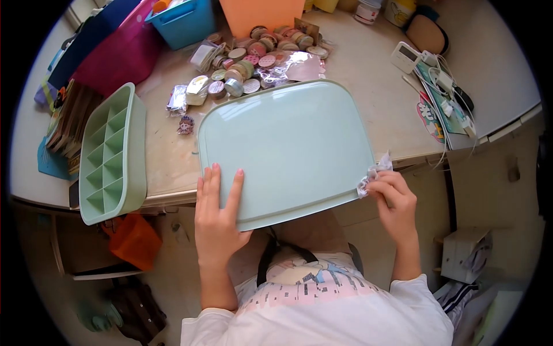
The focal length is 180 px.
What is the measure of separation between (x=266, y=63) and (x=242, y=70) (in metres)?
0.050

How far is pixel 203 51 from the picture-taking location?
29.6cm

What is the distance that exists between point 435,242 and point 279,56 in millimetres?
1567

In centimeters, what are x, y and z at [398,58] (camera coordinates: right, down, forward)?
(33.2, -33.0, 33.7)

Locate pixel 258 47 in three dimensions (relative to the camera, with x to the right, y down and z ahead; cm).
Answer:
(-4.9, -27.0, 30.3)

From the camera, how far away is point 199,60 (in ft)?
0.989

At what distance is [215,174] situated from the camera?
10.82 inches

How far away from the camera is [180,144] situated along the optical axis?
1.001 feet

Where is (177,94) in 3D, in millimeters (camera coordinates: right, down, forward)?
(-229, -177, 312)

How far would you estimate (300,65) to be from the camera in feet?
1.031

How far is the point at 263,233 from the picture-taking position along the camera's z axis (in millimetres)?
538

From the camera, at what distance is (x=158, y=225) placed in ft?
3.072

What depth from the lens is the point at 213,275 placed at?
0.842 feet

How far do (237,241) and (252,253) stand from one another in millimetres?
228

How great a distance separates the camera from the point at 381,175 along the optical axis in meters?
0.279
